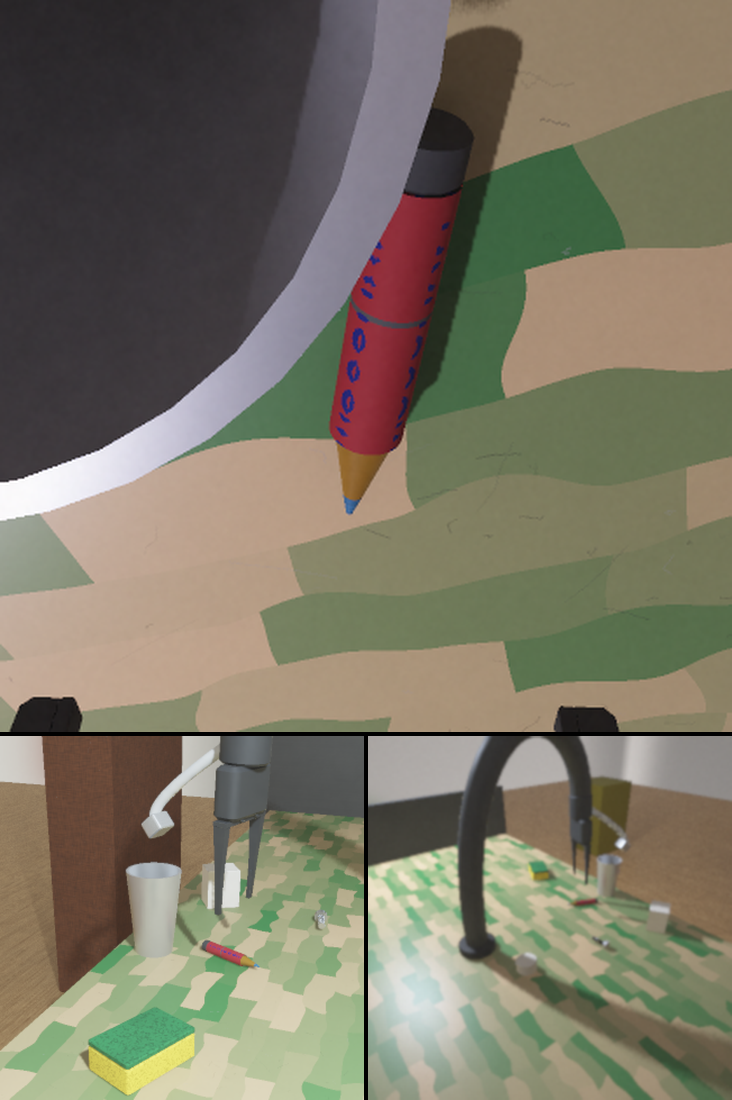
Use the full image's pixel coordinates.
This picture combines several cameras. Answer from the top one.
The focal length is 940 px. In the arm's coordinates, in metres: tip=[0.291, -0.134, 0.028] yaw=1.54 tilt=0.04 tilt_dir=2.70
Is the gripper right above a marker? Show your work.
Marker: at (397, 308)
Spot straight below the gripper: (333, 352)
Error right in the picture: about 0.012 m
Error up in the picture: about 0.021 m
Picture right, in the arm's axes = (cos(yaw), sin(yaw)) = (cos(1.54), sin(1.54)) = (0.031, 1.000)
Picture up, in the arm's axes = (-sin(yaw), cos(yaw)) = (-1.000, 0.031)
Move = error right * picture right + error up * picture up = 0.012 * (0.031, 1.000) + 0.021 * (-1.000, 0.031) = (-0.021, 0.013) m
Target = tip + move = (0.291, -0.134) + (-0.021, 0.013) = (0.270, -0.121) m
Distance to move = sqrt((-0.021)^2 + 0.013^2) = 0.025 m
Lined up (within 0.02 m)? 0.025 >= 0.02, so no
